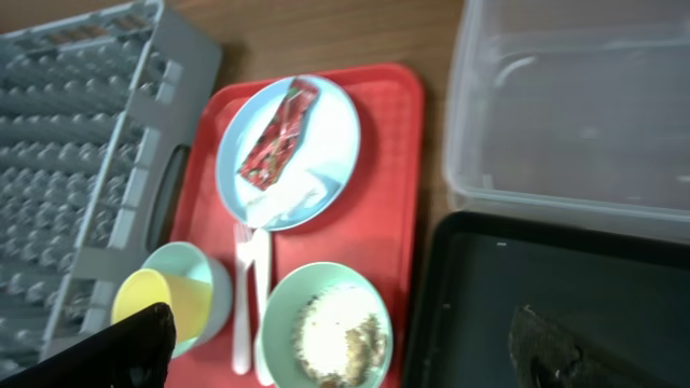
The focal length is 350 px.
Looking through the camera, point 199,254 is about 36.9 centimetres away.
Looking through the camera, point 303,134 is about 40.6 centimetres away.
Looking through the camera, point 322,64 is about 43.0 centimetres away.
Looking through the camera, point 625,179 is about 27.0 centimetres away.
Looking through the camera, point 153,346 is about 8.4 centimetres away.
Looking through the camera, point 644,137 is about 27.3 centimetres away.
